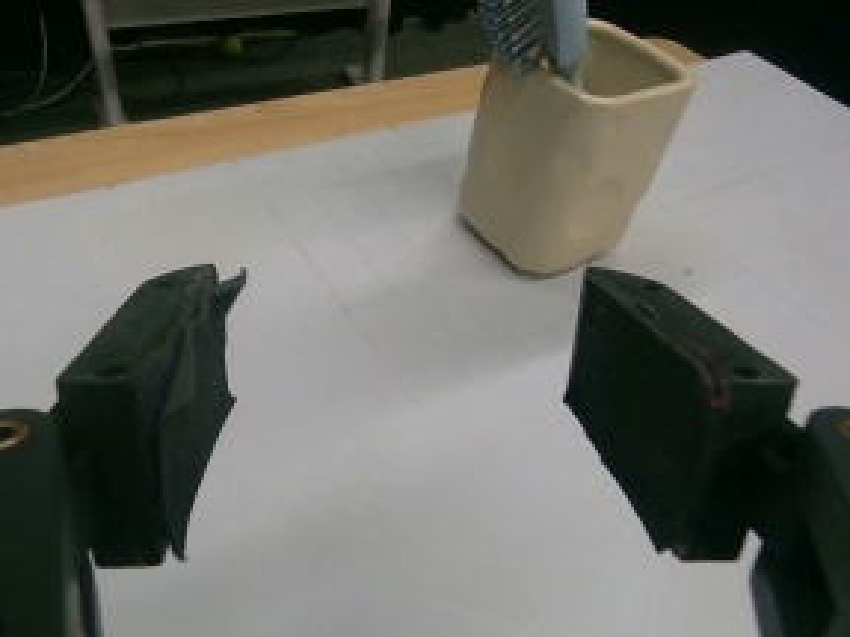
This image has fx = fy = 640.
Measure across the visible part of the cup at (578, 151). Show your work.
True span ≈ 10.0 cm
Opposite edges: (478, 104), (650, 185)
Span in pixels = sqrt((650 - 478)^2 + (185 - 104)^2) = 190 px
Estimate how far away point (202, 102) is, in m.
1.786
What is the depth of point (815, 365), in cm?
33.8
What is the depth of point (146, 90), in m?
1.800
